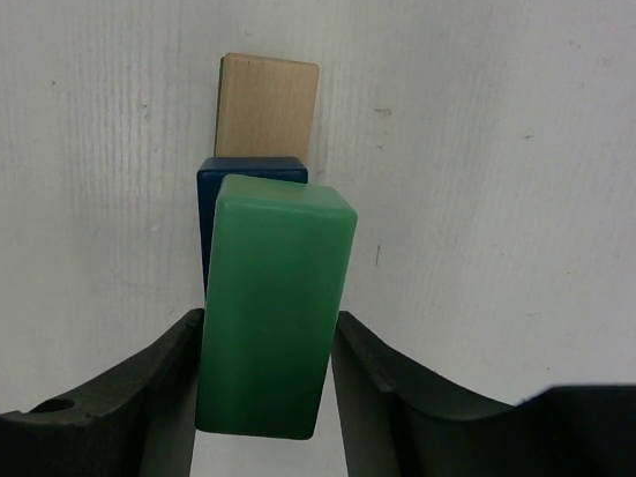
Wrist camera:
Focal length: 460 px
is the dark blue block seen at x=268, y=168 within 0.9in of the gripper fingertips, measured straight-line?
no
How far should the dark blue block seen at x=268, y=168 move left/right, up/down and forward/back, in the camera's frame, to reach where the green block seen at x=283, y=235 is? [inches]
0.1in to the right, 0.8in down and 1.1in back
